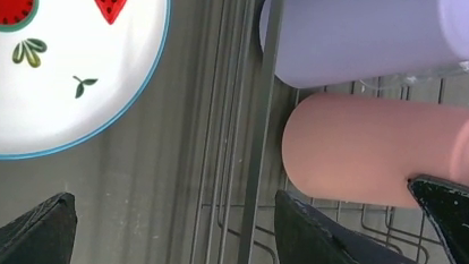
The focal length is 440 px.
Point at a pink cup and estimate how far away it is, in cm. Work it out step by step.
Pixel: (351, 147)
Opposite edges: (393, 205), (404, 101)
Span in pixels = sqrt((404 - 393)**2 + (205 - 101)**2) = 105 px
True span ~ 6.8 cm
Distance from the camera = focal length * true span / span in pixels = 440 * 6.8 / 105 = 28.5 cm
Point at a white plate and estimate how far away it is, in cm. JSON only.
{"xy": [30, 68], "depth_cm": 27.5}
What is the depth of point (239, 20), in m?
0.346
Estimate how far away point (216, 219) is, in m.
0.351
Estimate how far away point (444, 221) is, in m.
0.237
